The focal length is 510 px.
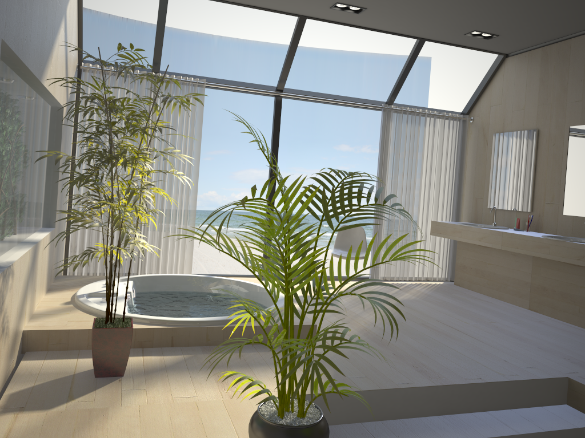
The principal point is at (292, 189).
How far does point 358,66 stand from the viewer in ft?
53.5

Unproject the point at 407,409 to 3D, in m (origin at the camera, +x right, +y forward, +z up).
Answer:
(0.64, 2.80, -1.23)

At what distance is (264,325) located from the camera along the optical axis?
5.77 ft

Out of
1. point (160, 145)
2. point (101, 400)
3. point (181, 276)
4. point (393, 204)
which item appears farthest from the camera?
point (160, 145)

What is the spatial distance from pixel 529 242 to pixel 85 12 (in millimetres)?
13330

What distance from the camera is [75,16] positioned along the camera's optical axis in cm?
438

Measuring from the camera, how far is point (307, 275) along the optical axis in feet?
6.42

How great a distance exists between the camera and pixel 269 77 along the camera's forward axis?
16025 millimetres

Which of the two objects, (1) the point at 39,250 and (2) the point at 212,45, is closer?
(1) the point at 39,250

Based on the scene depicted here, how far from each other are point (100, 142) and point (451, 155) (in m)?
4.71

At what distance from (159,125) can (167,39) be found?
42.8 ft

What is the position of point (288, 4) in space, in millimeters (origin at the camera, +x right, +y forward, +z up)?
(-40, 4711, 1721)

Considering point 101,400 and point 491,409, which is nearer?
point 101,400

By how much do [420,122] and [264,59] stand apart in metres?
10.7

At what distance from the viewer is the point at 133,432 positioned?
2.10m

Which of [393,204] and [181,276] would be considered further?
[181,276]

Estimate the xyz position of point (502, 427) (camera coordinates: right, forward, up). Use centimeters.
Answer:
(115, 278, -131)

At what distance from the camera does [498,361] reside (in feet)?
11.1

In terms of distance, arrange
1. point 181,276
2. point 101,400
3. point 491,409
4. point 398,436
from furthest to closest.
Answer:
point 181,276 → point 491,409 → point 398,436 → point 101,400

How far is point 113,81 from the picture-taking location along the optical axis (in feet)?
16.4

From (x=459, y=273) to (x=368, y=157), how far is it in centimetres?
1041

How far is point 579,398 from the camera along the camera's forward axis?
3083 mm

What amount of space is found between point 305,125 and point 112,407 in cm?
1429
